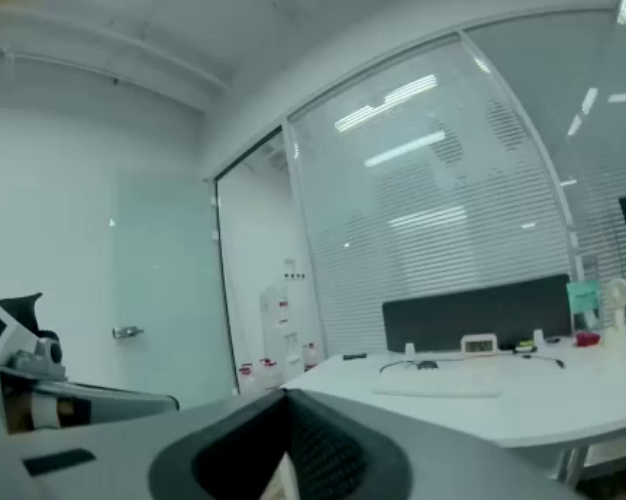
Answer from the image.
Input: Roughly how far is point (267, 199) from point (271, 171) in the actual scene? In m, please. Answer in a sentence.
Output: The vector from point (267, 199) to point (271, 171) has a length of 0.51 meters.
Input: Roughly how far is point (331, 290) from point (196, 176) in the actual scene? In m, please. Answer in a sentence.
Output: The vector from point (331, 290) to point (196, 176) has a length of 1.71 meters.
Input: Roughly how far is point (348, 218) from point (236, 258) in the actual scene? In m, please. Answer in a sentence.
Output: The vector from point (348, 218) to point (236, 258) has a length of 1.52 meters.
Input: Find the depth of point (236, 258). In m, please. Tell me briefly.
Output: The depth of point (236, 258) is 2.30 meters.
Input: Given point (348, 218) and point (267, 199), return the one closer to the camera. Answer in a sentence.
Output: In this photo, of point (348, 218) and point (267, 199), the one closer to the camera is point (348, 218).
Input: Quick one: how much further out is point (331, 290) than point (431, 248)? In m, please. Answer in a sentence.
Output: From the camera, point (331, 290) is more distant than point (431, 248) by 0.23 meters.
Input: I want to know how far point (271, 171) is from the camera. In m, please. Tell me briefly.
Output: The picture puts point (271, 171) at a depth of 3.13 meters.
